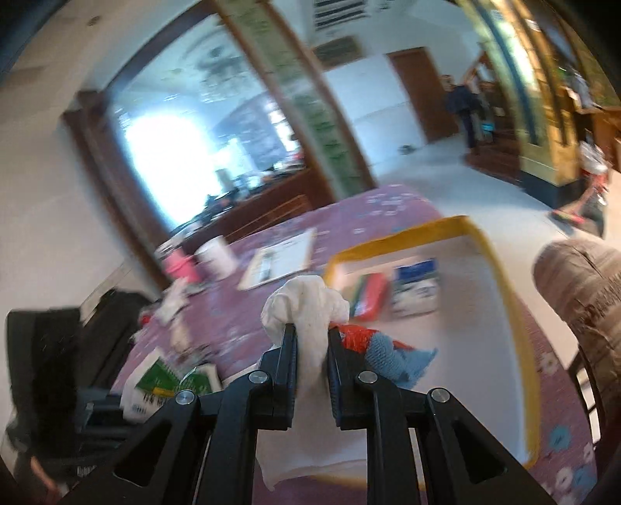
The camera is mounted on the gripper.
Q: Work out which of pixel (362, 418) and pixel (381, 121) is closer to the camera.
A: pixel (362, 418)
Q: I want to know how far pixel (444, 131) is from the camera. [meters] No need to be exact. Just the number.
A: 3.6
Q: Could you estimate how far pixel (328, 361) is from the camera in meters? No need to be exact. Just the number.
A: 0.1
